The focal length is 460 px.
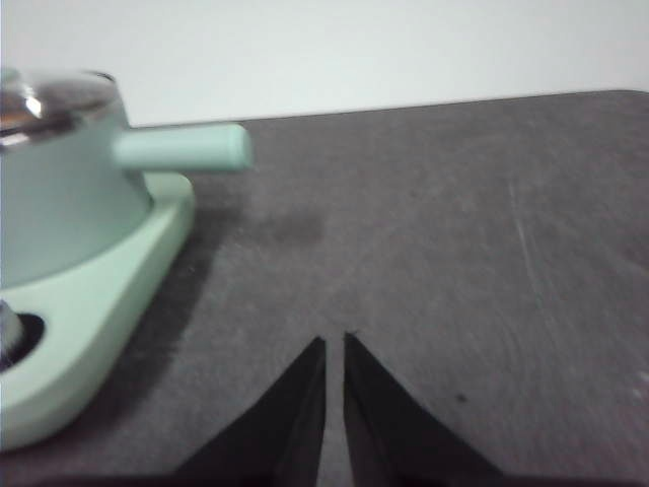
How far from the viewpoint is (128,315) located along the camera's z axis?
0.874ft

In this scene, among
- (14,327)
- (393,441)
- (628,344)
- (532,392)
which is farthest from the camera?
(628,344)

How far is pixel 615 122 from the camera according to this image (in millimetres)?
572

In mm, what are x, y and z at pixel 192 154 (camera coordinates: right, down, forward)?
(-84, -52, 274)

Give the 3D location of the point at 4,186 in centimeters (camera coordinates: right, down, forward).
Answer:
(-17.5, -3.0, 24.5)

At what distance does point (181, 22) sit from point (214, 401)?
0.566 metres

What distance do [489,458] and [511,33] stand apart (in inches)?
23.72

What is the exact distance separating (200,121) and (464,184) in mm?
438

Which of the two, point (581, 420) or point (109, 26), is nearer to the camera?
point (581, 420)

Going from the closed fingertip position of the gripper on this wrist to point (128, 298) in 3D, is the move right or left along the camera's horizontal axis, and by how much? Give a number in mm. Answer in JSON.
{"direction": "left", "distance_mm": 120}

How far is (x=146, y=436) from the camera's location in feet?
0.795

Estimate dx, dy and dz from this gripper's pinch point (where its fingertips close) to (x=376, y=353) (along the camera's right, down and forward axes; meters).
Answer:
(0.026, 0.039, 0.156)

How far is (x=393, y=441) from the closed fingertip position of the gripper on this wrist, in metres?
0.050

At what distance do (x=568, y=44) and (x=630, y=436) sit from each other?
1.955ft

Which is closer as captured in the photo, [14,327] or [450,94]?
[14,327]

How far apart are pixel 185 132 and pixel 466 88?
520mm

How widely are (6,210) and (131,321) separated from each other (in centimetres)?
9.0

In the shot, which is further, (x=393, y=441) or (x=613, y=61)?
(x=613, y=61)

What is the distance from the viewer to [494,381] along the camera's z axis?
0.256m

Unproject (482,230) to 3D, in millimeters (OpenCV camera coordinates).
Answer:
(126, -10, 386)

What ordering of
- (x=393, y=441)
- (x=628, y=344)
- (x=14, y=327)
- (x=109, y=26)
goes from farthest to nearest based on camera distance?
(x=109, y=26) > (x=628, y=344) > (x=14, y=327) > (x=393, y=441)

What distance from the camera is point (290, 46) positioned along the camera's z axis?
65.3cm

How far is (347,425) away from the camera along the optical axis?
0.115 m

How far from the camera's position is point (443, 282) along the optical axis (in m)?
0.332

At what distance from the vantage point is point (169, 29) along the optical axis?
0.643 metres

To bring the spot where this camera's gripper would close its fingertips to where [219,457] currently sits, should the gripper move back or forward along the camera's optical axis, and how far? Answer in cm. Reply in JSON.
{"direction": "back", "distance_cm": 5.2}

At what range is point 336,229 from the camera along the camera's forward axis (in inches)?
15.96
